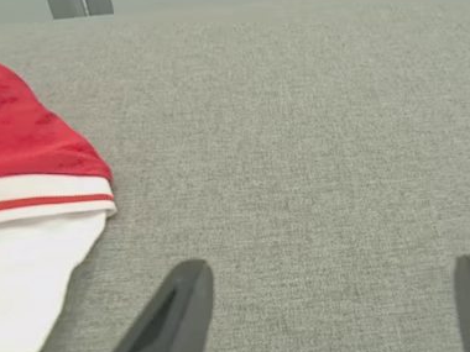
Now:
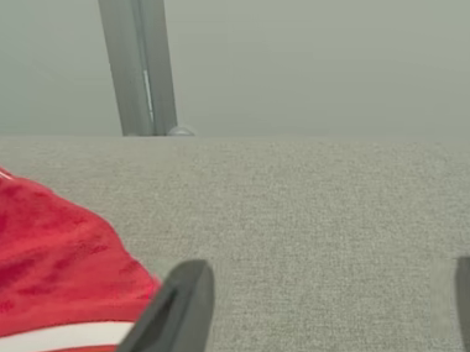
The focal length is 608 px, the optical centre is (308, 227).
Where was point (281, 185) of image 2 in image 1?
[216, 44]
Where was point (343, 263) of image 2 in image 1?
[283, 109]
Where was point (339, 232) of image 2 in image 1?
[279, 81]
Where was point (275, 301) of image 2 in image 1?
[212, 149]
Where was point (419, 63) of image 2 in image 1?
out of view
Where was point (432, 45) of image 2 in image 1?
out of view
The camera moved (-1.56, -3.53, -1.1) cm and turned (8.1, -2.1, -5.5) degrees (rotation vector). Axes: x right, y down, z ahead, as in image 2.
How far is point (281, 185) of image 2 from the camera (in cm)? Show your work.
In image 1: (216, 44)
Lens distortion: small
With the camera's turn undone = (216, 44) rotated by (-8.1, 2.1, 5.5) degrees = (255, 128)
Shift in y = 128 - 185 = -57 px
Pixels from centre = 128 - 227 = -99 px
Depth = (focal length × move down - pixels from centre × move ahead) / shift = (608 × (-3.53) - (-99) × (-1.1)) / (-57) = (-2146.24 - 108.9) / (-57) = -2255.14 / (-57) = 39.6 cm
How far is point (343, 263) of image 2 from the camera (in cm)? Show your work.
In image 1: (283, 109)
Lens distortion: small
With the camera's turn undone = (283, 109) rotated by (-8.1, 2.1, 5.5) degrees = (313, 196)
Shift in y = 196 - 263 = -67 px
Pixels from centre = 196 - 227 = -31 px
Depth = (focal length × move down - pixels from centre × move ahead) / shift = (608 × (-3.53) - (-31) × (-1.1)) / (-67) = (-2146.24 - 34.1) / (-67) = -2180.34 / (-67) = 32.5 cm
